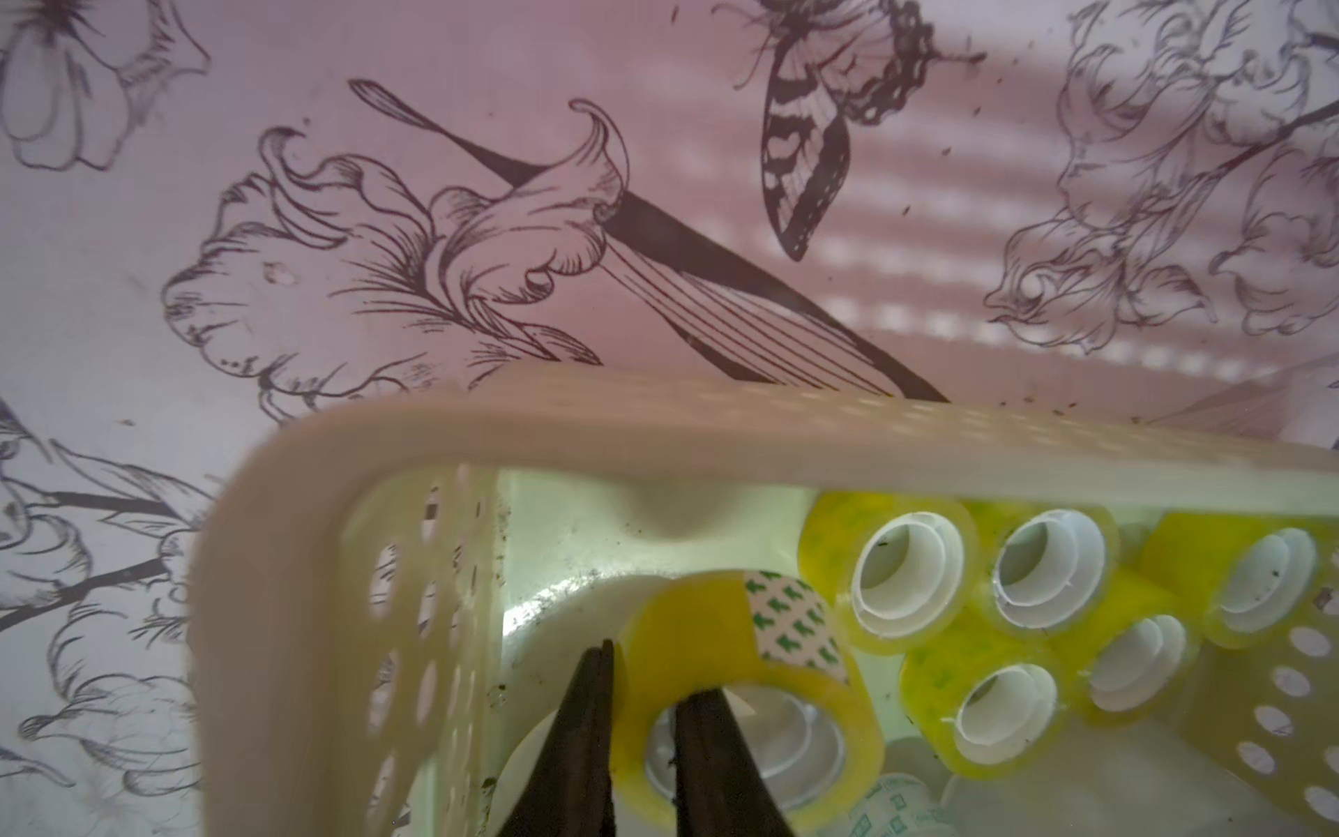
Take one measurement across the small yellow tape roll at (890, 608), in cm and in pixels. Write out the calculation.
True size ≈ 5.5 cm
Opposite edges: (799, 569), (982, 580)
Size in pixels = √((982 − 799)² + (580 − 569)²) = 183 px
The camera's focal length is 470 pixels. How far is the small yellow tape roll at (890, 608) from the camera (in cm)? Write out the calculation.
Depth = focal length × true size / size in pixels = 470 × 5.5 / 183 = 14.1 cm
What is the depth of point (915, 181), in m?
0.126
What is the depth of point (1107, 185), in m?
0.135
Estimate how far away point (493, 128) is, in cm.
10.8
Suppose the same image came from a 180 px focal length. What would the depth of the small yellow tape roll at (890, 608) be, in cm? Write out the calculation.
Depth = focal length × true size / size in pixels = 180 × 5.5 / 183 = 5.4 cm
